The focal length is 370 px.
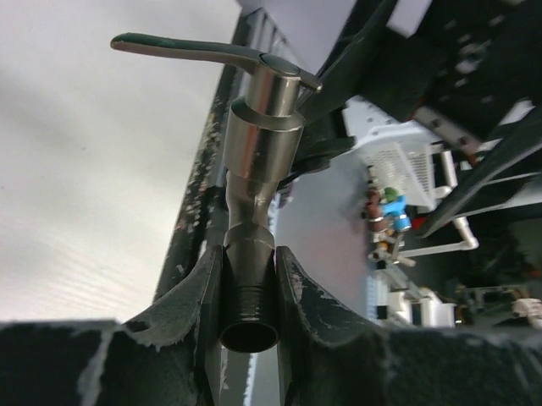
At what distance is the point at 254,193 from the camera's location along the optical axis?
14.3cm

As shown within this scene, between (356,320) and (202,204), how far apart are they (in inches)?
15.33

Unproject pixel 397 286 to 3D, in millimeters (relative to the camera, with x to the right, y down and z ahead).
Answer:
(304, 201, 891)

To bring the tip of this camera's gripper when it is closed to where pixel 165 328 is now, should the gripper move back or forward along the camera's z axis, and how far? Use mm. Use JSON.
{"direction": "back", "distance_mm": 80}

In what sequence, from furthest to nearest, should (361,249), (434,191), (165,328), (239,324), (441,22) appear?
(434,191) > (361,249) > (441,22) > (239,324) > (165,328)

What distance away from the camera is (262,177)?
5.53 inches

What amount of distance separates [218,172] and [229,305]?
0.371 meters

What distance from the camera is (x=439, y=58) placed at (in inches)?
8.49

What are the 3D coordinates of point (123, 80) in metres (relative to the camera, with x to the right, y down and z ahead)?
(-0.156, -0.129, 0.379)

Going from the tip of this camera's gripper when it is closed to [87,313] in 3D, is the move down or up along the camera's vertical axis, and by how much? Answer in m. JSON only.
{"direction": "down", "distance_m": 0.074}

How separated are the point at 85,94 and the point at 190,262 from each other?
0.205m

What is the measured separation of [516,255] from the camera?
464.3 centimetres

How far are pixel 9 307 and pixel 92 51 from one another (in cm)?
24.8

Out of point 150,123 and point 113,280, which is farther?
point 150,123

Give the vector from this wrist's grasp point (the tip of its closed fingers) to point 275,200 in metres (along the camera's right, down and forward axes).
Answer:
(0.015, -0.022, 0.414)

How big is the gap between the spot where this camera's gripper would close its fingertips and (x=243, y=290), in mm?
34

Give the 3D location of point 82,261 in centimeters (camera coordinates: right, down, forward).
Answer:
(-16.2, 5.1, 30.6)

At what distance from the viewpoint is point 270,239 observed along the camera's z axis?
0.139 metres

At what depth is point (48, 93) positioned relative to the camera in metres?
0.311

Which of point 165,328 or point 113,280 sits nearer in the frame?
point 165,328

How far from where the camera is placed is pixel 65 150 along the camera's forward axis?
12.34 inches

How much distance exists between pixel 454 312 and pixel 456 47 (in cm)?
91.6

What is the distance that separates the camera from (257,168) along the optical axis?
0.453ft

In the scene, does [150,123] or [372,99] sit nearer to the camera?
[372,99]

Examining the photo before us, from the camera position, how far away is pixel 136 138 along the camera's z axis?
1.244 feet

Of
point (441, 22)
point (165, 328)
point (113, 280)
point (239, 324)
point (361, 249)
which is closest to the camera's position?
point (165, 328)

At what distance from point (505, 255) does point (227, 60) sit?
557.9cm
